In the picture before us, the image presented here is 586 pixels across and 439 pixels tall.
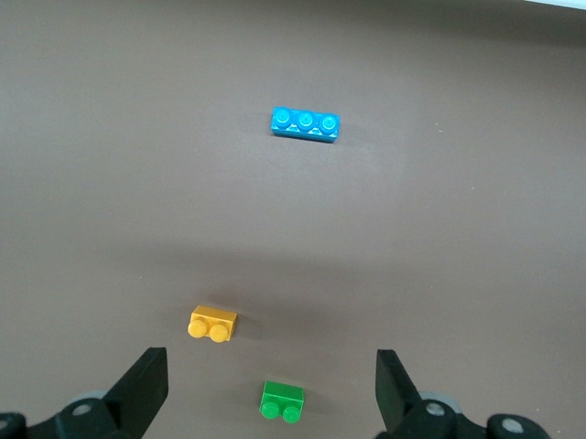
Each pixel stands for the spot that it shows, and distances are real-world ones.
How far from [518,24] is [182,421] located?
814mm

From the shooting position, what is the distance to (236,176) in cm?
54.2

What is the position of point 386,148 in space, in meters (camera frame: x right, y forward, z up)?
(0.139, 0.543, 0.115)

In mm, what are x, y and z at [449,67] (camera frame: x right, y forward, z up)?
(233, 535, 238)

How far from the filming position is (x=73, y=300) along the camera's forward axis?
554 mm

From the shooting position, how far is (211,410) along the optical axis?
57.3 centimetres

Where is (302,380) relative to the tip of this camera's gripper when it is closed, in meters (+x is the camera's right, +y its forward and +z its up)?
(0.021, 0.407, -0.191)

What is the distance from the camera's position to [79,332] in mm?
558

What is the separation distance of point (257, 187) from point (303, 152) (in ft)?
0.288

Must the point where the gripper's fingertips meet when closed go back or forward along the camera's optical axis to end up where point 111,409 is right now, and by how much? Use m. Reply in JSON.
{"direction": "back", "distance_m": 0.052}

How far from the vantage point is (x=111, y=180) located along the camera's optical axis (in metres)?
0.539

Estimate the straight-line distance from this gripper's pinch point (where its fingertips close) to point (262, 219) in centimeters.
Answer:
39.2

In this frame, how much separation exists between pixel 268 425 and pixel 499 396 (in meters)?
0.383

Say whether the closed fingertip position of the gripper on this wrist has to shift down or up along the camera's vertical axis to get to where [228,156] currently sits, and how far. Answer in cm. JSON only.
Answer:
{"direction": "up", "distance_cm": 16.4}

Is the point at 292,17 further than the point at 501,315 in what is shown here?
No

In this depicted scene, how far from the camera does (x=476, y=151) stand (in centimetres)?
54.6

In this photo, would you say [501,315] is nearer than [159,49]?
No

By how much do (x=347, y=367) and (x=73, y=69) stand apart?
0.623 metres

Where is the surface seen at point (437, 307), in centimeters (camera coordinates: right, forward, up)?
(22.6, 56.6, -13.5)

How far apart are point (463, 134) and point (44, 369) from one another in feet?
2.488

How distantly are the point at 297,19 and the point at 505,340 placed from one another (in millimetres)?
602

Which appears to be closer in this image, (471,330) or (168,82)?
(168,82)

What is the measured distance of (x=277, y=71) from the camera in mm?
530

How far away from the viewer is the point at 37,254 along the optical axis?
54.6 cm

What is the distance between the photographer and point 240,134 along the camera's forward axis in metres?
0.537
